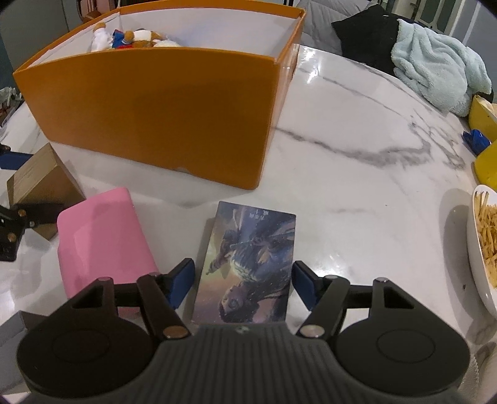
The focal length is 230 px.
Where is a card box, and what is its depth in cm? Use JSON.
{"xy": [248, 261], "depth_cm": 13.1}
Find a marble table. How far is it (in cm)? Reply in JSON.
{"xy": [357, 173], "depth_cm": 22.1}
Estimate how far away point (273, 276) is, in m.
0.128
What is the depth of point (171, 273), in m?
0.109
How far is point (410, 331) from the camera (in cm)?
4.8
